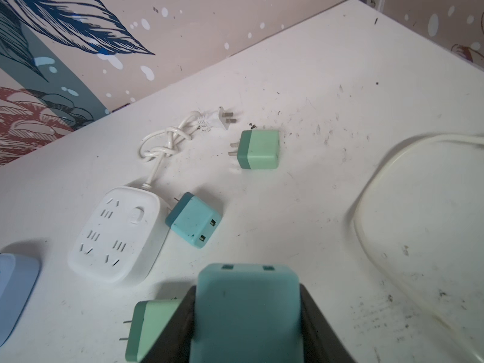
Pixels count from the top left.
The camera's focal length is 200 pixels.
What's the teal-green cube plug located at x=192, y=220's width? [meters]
Approximately 0.049 meters.
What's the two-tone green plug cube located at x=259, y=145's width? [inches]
Somewhere near 1.9 inches.
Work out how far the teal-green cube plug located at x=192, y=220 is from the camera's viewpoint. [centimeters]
I'd say 21.0 centimeters.
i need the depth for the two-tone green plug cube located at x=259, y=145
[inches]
The depth is 9.2 inches.
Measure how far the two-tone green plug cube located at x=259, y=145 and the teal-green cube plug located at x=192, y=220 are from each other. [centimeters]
Roughly 10.6 centimeters.
